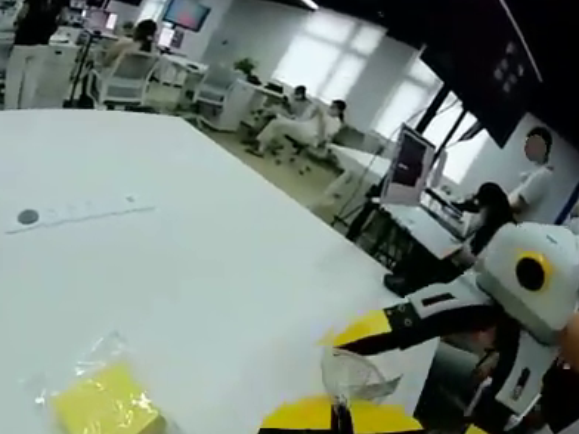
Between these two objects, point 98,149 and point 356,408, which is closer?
point 356,408

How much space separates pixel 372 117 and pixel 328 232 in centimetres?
437.5

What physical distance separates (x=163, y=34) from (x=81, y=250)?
12.030ft

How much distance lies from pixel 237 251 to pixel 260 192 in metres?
0.323

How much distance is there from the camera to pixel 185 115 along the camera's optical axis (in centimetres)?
386.4

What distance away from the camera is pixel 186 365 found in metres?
0.316

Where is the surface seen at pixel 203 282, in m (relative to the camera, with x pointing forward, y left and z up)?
(0.452, 0.132, -0.095)

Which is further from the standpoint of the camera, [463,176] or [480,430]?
[463,176]

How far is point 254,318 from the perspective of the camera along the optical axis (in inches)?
17.08

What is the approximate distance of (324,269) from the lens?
64.2cm

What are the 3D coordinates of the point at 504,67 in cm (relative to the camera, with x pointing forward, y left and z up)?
(73.2, -64.2, 50.2)

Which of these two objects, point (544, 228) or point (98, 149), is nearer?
point (544, 228)

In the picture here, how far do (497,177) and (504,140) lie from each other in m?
3.623

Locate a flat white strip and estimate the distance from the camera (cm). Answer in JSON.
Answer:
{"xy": [80, 210], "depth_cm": 45.3}

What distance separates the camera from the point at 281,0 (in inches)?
207.97

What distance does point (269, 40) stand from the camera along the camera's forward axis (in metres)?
5.456

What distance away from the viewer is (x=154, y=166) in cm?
71.7

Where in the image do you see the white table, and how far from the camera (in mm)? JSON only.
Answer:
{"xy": [203, 279], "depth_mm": 457}

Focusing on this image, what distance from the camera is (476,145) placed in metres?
3.931
